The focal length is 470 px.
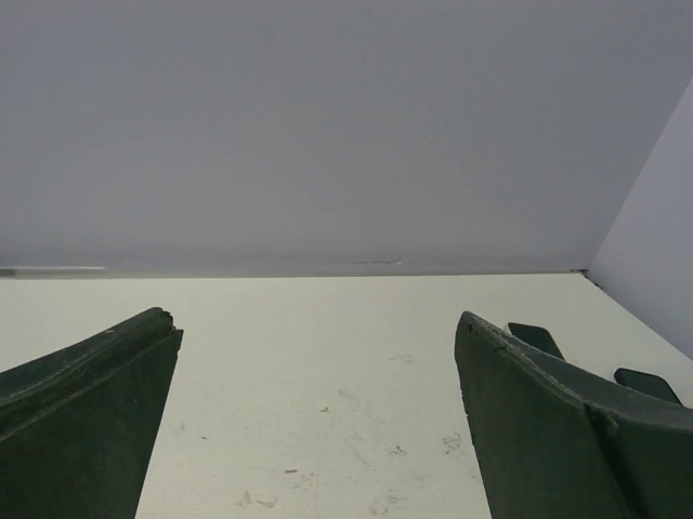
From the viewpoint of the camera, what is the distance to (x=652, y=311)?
0.92 metres

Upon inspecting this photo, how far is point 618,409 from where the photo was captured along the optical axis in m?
0.07

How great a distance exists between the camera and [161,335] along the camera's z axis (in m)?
0.14

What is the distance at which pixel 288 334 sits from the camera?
0.65 meters

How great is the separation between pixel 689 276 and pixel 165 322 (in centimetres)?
97.7

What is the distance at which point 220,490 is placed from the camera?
0.44 meters

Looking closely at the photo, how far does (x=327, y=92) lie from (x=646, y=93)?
0.58 m

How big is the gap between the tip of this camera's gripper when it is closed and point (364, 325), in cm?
55.8

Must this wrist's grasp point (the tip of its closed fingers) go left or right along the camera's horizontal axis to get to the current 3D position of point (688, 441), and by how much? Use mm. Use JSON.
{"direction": "right", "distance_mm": 49}

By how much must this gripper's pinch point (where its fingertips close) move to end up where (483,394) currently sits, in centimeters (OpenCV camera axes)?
(4.6, 1.5, -2.9)

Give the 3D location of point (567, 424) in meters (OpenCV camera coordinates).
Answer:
(0.036, 0.027, 0.077)

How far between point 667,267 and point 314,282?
2.174ft

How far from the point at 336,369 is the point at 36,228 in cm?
46.9

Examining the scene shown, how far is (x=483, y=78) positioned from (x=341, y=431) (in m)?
0.56

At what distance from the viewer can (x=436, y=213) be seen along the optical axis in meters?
0.84

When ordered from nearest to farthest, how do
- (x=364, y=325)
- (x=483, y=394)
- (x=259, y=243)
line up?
(x=483, y=394) < (x=364, y=325) < (x=259, y=243)

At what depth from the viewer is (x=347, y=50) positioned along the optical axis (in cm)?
64.1

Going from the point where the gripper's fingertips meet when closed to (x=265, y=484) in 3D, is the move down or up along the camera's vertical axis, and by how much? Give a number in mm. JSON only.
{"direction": "down", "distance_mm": 202}

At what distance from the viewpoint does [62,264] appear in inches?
27.02

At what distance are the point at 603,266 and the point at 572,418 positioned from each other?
42.54 inches

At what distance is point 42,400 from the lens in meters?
0.08

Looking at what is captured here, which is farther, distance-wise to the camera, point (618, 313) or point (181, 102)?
point (618, 313)

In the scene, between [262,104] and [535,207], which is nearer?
[262,104]

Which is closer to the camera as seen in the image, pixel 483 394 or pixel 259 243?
pixel 483 394

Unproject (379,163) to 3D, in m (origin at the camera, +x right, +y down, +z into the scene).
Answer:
(0.052, -0.153, 0.754)

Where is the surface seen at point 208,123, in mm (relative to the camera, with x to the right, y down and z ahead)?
(-191, -187, 639)

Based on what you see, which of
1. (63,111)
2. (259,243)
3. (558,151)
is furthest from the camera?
(558,151)
